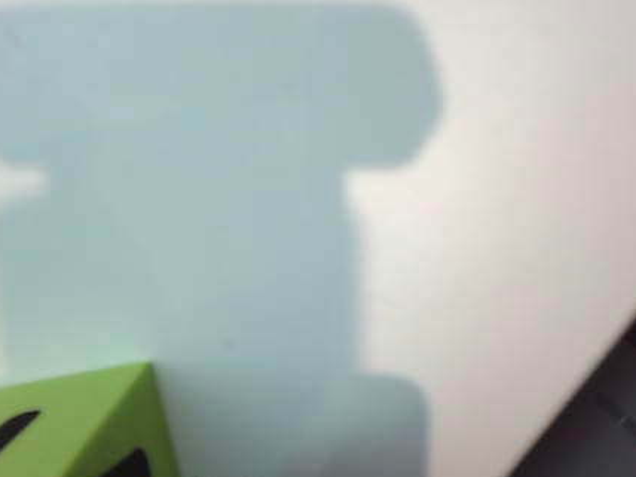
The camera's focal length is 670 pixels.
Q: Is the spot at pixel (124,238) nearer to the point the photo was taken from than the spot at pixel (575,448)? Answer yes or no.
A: Yes.
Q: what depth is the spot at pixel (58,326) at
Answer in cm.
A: 12.5cm, roughly.
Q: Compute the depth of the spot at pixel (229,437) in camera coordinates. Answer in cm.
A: 12.9cm or so.
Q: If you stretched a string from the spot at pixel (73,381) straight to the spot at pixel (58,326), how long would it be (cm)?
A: ~1.1cm
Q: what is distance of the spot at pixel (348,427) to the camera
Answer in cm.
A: 12.8cm from the camera.
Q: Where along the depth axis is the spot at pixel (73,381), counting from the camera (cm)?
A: Estimated at 12.2cm.
